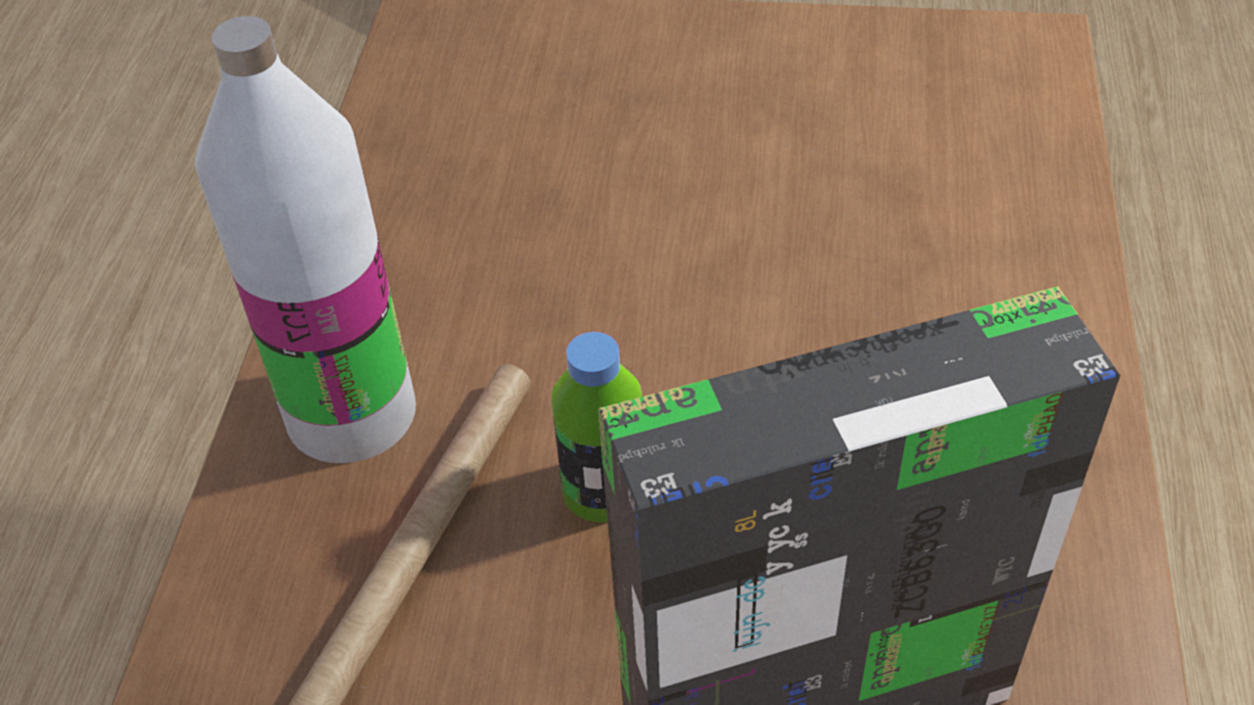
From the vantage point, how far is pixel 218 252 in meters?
2.436

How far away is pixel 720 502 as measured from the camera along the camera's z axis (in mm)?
581

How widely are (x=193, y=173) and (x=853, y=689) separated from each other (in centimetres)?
208.6

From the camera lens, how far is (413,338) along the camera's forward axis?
3.337ft

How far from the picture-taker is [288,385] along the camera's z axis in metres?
0.894

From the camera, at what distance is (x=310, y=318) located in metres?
0.841

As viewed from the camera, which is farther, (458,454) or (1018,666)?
(458,454)

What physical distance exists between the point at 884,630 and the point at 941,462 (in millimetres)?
133

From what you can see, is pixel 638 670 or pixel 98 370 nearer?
pixel 638 670

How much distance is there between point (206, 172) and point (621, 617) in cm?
32.8

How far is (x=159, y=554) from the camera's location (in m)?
2.040

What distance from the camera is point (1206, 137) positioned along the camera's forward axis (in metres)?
2.534

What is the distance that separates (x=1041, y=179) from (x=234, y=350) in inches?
59.88

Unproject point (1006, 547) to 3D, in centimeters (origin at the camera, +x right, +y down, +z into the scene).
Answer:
(18.0, 9.3, 68.4)

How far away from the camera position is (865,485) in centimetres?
60.5

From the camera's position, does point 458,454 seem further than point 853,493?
Yes

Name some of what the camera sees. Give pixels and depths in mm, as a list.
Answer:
- box [853,513]: 619 mm

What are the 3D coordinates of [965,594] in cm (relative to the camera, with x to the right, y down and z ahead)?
(16.6, 11.9, 70.7)
